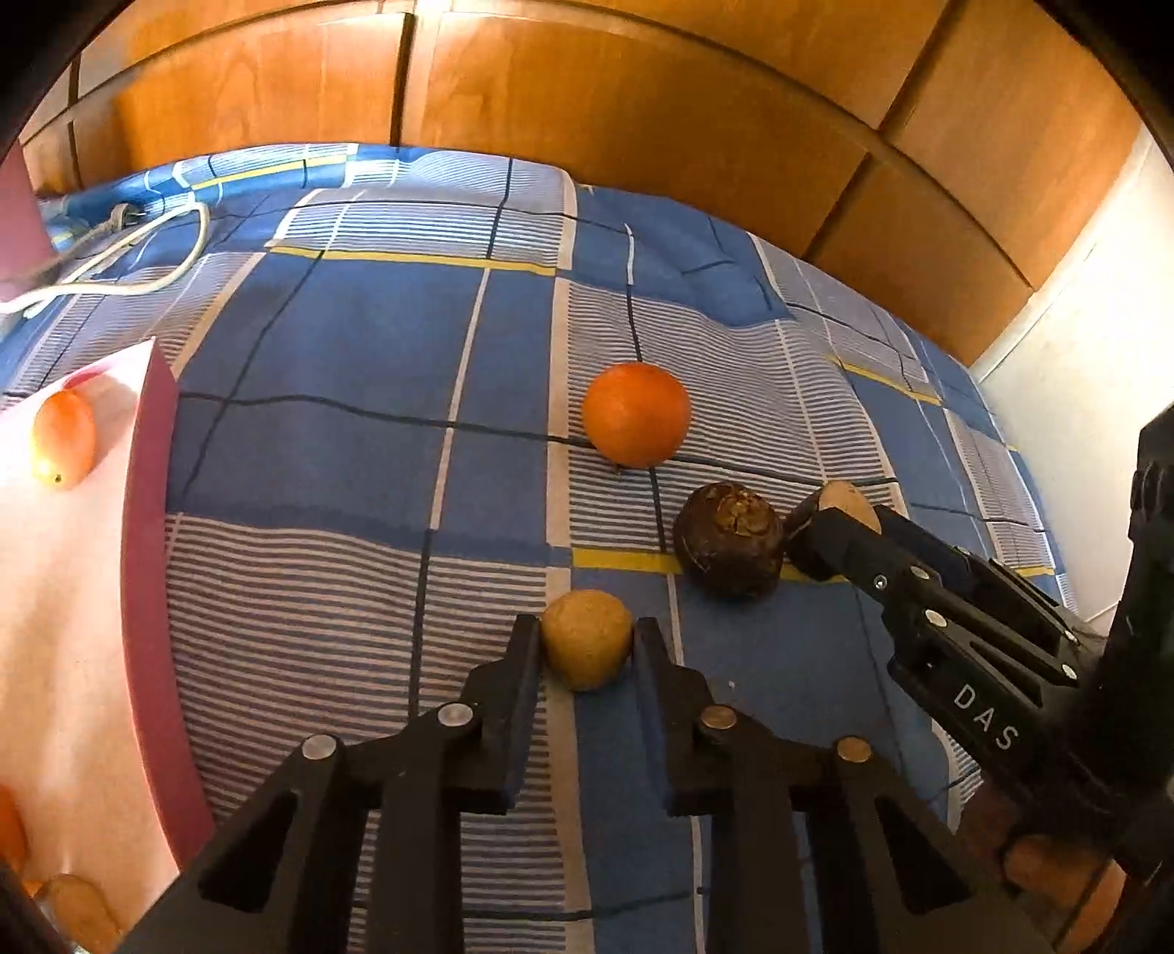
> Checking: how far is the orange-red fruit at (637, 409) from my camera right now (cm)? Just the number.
14.5
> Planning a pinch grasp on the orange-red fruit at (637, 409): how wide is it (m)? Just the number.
0.037
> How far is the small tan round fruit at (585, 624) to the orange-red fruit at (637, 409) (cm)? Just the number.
7.3
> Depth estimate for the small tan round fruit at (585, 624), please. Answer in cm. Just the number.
11.2
